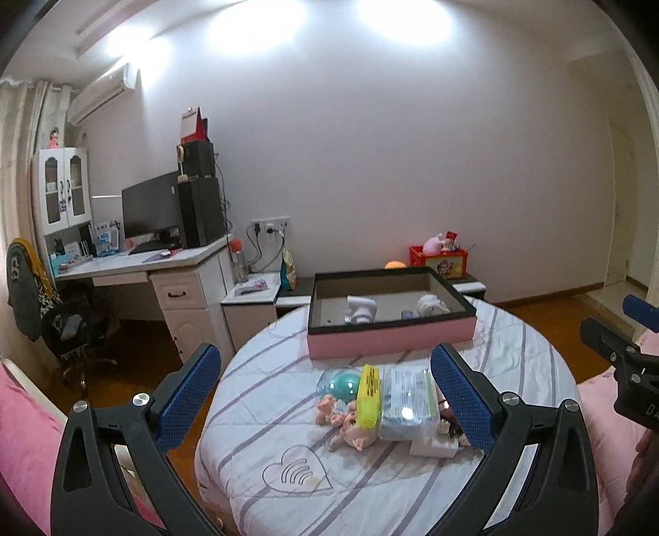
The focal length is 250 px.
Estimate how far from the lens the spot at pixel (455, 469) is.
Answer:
6.6 in
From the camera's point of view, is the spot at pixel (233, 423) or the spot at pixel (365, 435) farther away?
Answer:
The spot at pixel (233, 423)
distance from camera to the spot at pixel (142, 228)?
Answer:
53.6 in
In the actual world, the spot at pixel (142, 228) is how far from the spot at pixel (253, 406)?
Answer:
63.6 in
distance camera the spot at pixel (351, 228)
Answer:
59.7 in
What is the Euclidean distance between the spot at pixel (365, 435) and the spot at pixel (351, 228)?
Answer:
54.2 in
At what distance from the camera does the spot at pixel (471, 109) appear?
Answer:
48.5 in
